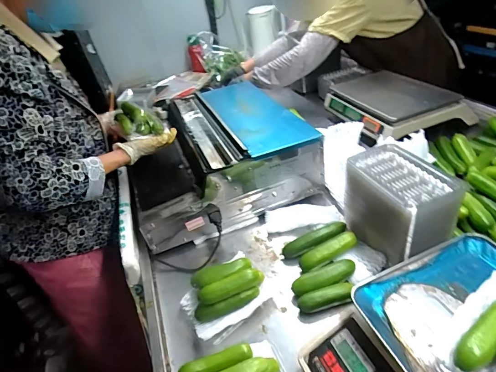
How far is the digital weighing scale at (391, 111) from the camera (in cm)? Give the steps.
Edge pixels: (324, 101), (477, 122)
True span ≈ 47.0 cm
Span in the image = √((477 − 324)² + (122 − 101)²) = 154 px
Focal length ≈ 330 px
Depth = focal length × true span ÷ span in the image = 330 × 47.0 ÷ 154 = 100.7 cm
